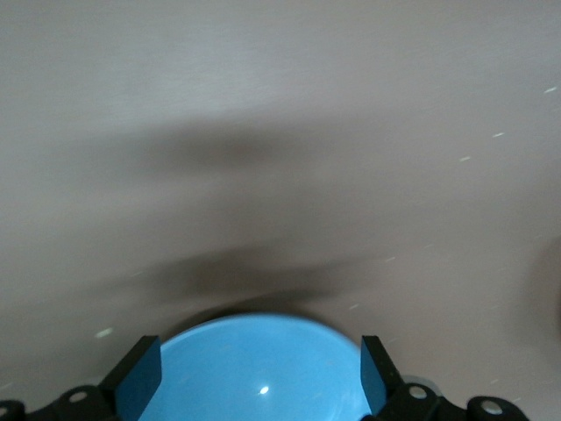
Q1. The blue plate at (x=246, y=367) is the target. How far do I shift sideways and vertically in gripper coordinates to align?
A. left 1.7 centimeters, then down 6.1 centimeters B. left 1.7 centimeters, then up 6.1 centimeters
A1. A

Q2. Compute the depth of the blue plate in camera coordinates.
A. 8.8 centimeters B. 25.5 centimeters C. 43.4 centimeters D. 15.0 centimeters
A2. B

